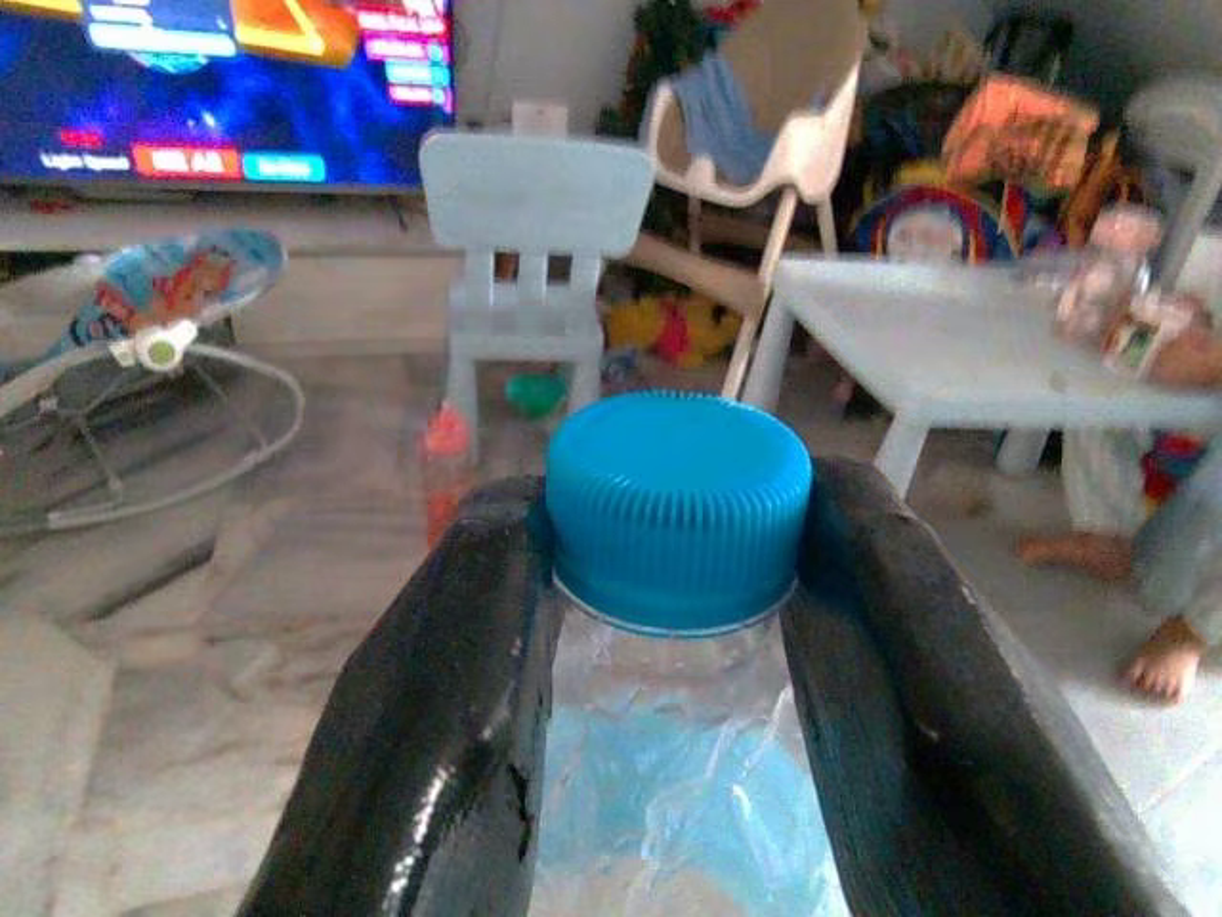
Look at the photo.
> Depth estimate for the blue cap, please. Round it. Answer in a sentence.
Measured from the camera, the blue cap is 8 cm away.
> Before I do anything, I need to know how wide the blue cap is. Round it. Answer in a sentence.
The blue cap is approximately 3 cm in width.
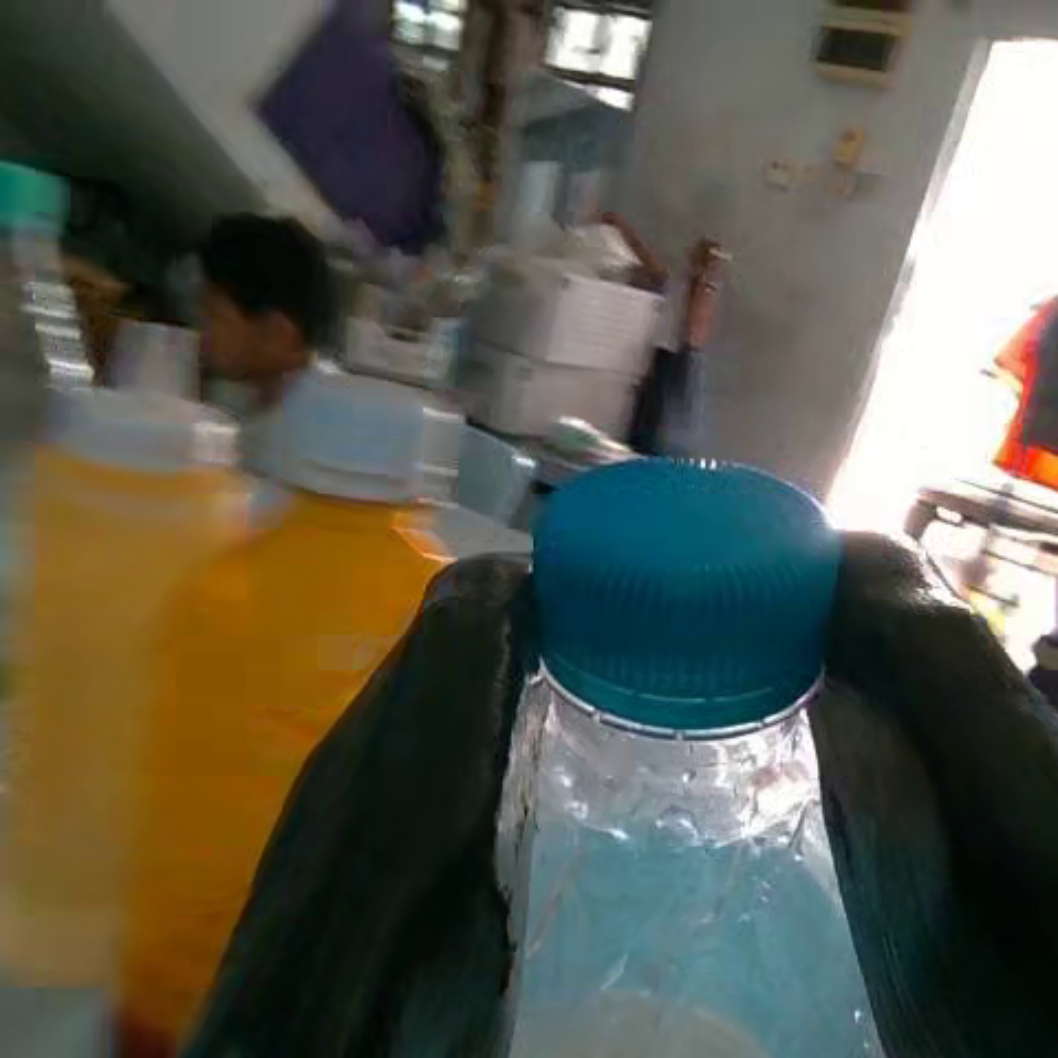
> Depth estimate for the bottle seen at (684, 732), please. Round it. Answer in a sentence.
Measured from the camera, the bottle seen at (684, 732) is 8 cm away.
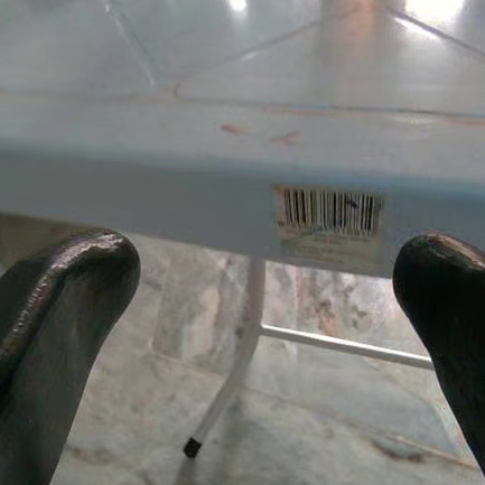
> Depth estimate for the barcode sticker, please. Round it. Answer in a sentence.
Measured from the camera, the barcode sticker is 14 cm away.
